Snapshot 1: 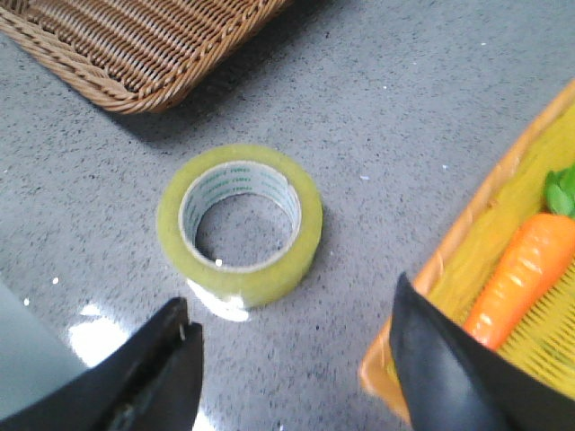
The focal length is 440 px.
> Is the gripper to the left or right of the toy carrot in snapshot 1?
left
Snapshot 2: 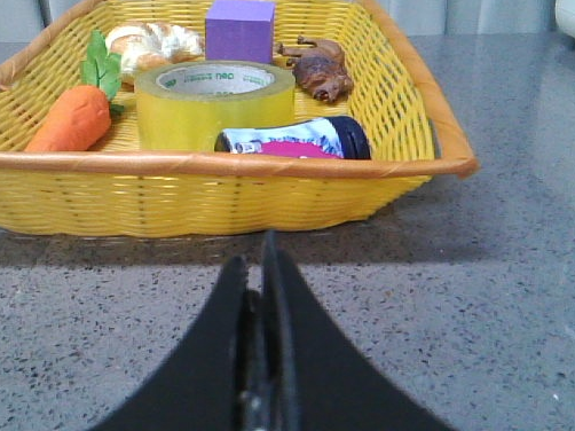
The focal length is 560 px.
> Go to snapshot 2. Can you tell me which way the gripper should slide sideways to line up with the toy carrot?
left
